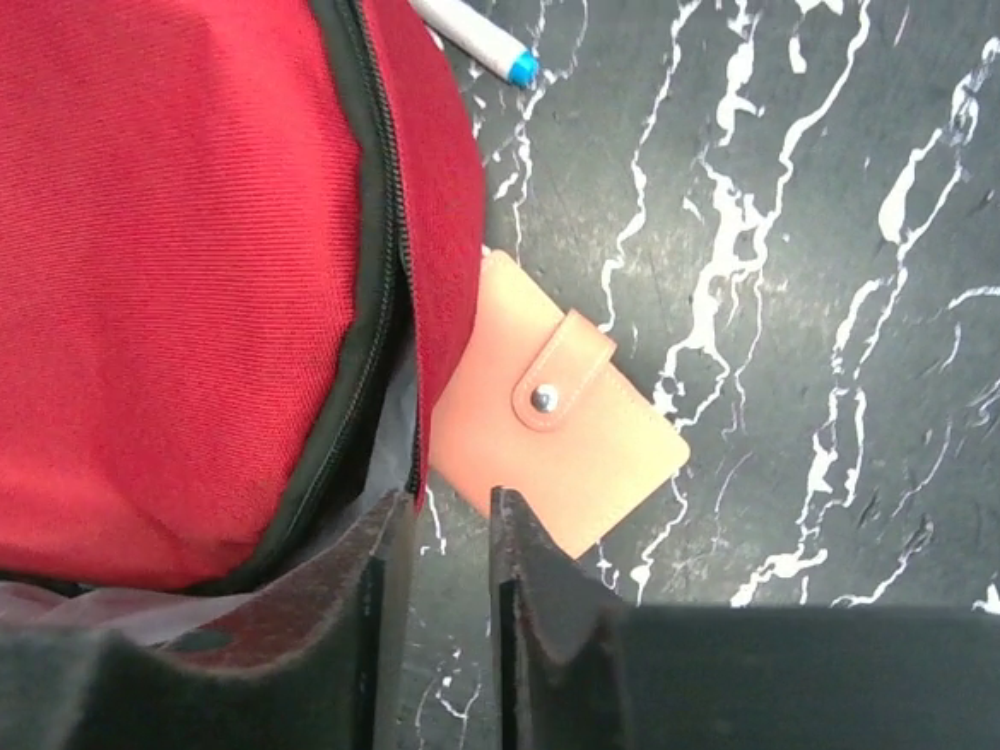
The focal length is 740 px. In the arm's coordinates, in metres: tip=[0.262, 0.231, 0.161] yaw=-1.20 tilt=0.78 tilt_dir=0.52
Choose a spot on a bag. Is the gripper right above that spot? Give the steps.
Bag: pixel (125, 204)
Where the gripper would land: (509, 428)
Gap right in the picture ~ -0.096 m
Gap up in the picture ~ 0.071 m
Picture right, in the arm's axes = (cos(yaw), sin(yaw)) = (cos(-1.20), sin(-1.20)) = (0.362, -0.932)
Picture up, in the arm's axes = (-sin(yaw), cos(yaw)) = (0.932, 0.362)
Move = gap right * picture right + gap up * picture up = -0.096 * (0.362, -0.932) + 0.071 * (0.932, 0.362) = (0.031, 0.115) m
Goal = tip + move = (0.262, 0.231) + (0.031, 0.115) = (0.293, 0.346) m
Distance to move = sqrt(0.031**2 + 0.115**2) = 0.119 m
Lined up (within 0.02 m)? 0.119 >= 0.02, so no
